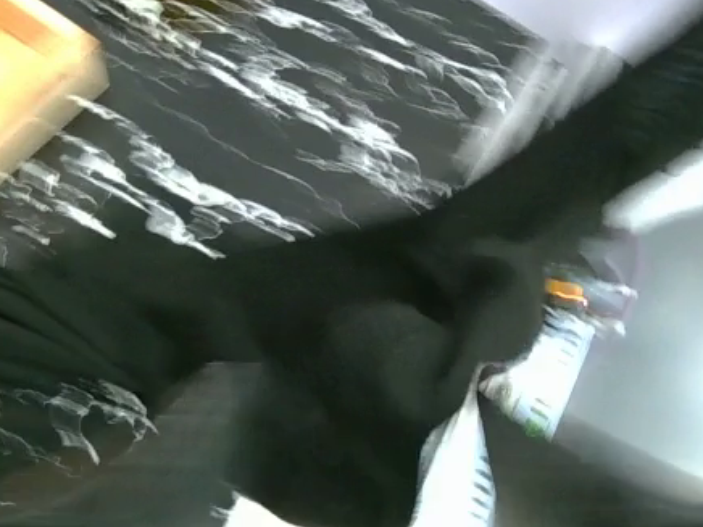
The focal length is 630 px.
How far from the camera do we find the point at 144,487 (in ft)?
0.29

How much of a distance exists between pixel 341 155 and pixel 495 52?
0.24 m

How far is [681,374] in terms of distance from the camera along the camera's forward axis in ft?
1.85

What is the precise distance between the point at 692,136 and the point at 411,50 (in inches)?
18.18

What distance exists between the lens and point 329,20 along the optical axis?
2.178ft

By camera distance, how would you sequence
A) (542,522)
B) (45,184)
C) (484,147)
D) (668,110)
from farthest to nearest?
(484,147) → (45,184) → (668,110) → (542,522)

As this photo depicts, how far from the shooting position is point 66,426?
442 millimetres

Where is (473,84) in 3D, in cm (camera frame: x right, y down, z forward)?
(12.9, -18.8, 67.0)

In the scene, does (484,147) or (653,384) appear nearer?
(653,384)

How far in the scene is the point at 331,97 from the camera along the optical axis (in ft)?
2.04

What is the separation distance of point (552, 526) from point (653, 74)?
22.0cm

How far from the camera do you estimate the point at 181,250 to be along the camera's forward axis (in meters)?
0.52

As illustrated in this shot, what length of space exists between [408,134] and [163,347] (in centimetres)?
31.0

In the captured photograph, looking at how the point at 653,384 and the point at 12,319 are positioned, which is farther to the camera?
the point at 653,384

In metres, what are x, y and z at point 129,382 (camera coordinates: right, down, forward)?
(-0.164, 0.089, 0.464)

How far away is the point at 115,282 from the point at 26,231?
0.265ft

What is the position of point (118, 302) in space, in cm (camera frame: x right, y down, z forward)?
(-18.0, 3.0, 48.9)

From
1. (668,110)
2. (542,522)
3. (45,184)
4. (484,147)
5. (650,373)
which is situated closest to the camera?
(542,522)

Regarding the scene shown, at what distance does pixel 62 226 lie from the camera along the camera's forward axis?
50.6 cm

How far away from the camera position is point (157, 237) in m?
0.52

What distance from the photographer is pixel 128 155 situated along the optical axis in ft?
1.79

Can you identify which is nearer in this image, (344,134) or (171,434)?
(171,434)
